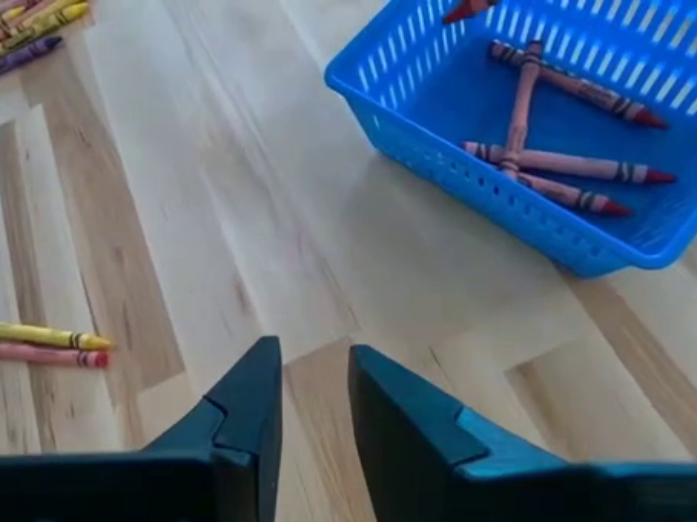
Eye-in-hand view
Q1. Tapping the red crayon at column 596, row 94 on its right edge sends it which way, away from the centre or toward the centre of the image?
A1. Toward the centre

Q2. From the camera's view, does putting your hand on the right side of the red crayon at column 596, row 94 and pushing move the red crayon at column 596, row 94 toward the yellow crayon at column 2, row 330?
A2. Yes

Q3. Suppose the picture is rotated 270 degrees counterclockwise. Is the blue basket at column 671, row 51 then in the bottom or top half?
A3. Bottom

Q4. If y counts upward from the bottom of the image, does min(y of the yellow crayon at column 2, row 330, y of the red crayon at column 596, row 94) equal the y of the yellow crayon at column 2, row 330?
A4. Yes

